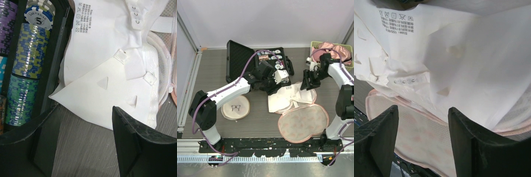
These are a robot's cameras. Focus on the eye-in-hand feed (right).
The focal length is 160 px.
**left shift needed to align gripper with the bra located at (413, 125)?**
Yes.

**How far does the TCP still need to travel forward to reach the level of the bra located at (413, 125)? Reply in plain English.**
The along-axis distance from the fingertips to the bra located at (413, 125) works out to 0.072 m.

